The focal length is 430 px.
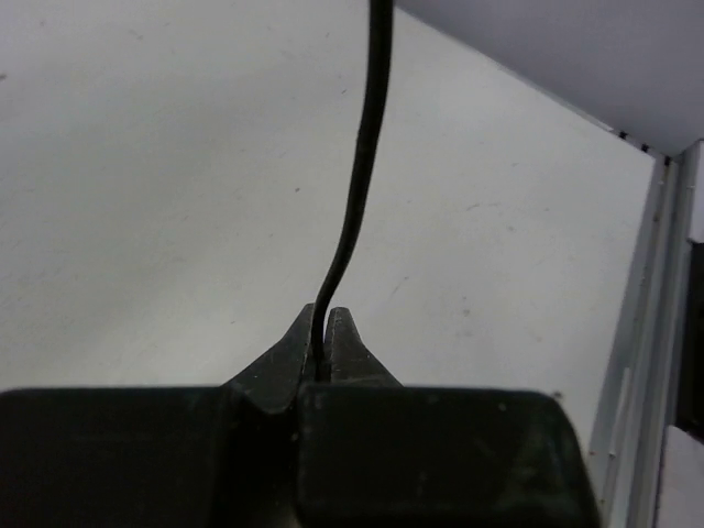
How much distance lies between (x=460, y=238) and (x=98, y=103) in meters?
0.287

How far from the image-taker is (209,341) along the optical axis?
9.50 inches

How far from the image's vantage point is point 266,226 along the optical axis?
293 mm

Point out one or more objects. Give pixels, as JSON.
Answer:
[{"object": "cable", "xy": [354, 198]}]

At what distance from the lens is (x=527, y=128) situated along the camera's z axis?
437 mm

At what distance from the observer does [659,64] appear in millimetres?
477

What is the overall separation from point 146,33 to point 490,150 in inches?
12.67

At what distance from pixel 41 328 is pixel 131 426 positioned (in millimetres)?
237

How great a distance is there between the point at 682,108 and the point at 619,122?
61 mm

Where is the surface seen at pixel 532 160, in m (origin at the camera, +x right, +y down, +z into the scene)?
(0.180, -0.103, 0.409)

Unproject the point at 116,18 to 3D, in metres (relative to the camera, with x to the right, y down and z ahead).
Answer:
(-0.197, -0.216, 0.369)

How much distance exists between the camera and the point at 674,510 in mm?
255

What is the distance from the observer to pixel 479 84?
45.9cm

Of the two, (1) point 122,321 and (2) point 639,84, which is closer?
(1) point 122,321

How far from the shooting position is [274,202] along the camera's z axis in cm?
30.5

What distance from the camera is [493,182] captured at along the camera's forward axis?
0.377 meters

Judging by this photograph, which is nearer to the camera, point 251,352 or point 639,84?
point 251,352

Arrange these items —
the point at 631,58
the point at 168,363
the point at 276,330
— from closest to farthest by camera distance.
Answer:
the point at 168,363 → the point at 276,330 → the point at 631,58
